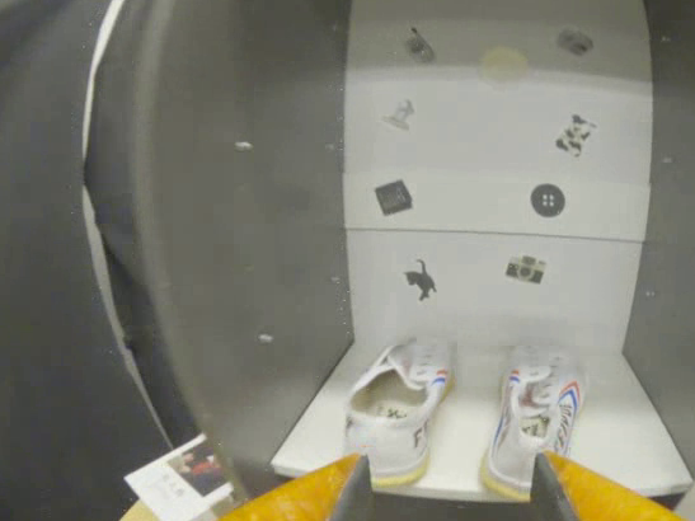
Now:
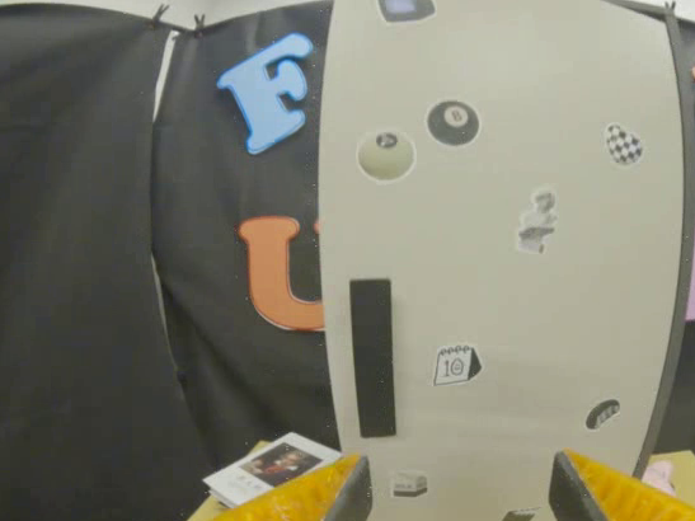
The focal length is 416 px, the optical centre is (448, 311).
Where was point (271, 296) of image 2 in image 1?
hidden
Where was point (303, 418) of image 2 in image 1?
hidden
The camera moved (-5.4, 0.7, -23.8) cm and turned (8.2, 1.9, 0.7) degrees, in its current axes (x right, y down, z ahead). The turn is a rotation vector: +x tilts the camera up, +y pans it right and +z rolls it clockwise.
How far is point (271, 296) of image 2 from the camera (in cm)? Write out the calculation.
In image 1: hidden, so can't triangulate
Depth ≈ 97.2 cm
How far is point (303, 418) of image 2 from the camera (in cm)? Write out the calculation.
In image 1: hidden, so can't triangulate
Depth ≈ 102.5 cm
